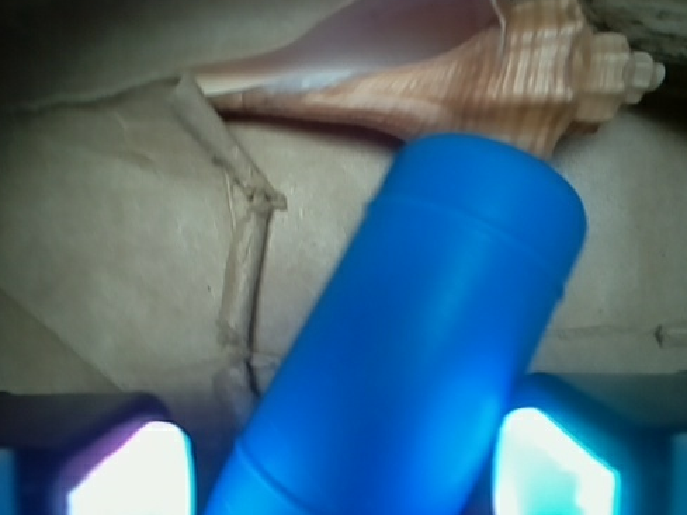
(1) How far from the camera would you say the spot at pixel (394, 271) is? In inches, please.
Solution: 2.4
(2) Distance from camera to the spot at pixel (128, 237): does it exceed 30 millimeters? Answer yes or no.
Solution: Yes
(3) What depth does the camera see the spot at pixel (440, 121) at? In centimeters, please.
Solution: 7.4
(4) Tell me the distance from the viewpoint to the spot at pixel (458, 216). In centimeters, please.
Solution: 6.0
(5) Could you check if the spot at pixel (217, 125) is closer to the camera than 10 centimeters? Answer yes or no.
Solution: Yes
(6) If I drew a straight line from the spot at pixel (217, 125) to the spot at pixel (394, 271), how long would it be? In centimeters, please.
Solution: 4.6
